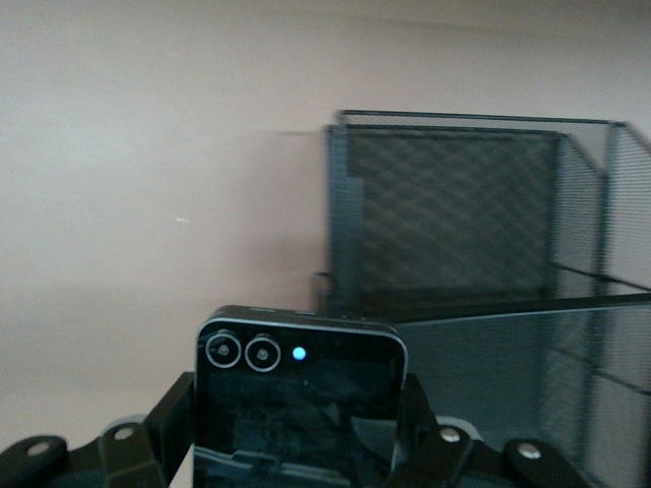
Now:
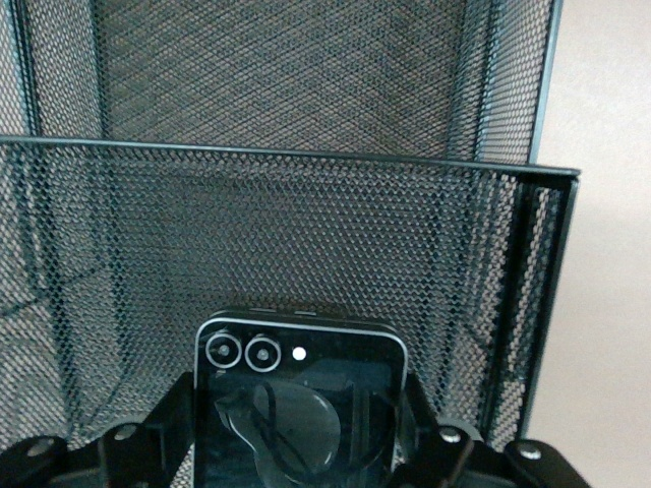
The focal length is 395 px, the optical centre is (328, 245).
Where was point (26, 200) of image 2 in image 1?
hidden
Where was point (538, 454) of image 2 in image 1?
on the gripper
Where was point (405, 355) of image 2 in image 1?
on the gripper
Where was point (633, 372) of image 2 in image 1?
out of view
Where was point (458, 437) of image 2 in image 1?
on the gripper
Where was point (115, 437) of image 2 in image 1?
on the gripper
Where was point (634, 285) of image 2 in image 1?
out of view
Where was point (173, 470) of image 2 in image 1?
on the gripper
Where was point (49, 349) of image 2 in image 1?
hidden
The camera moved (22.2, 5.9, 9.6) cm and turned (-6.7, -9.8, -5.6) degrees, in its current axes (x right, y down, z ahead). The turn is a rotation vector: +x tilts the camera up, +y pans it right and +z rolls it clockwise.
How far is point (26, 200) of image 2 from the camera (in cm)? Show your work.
Same point in image 1: hidden, so can't triangulate
Estimated depth ≈ 20.4 cm
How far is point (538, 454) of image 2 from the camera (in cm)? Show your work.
Same point in image 1: it moves with the camera, so can't triangulate
Estimated depth ≈ 9.8 cm
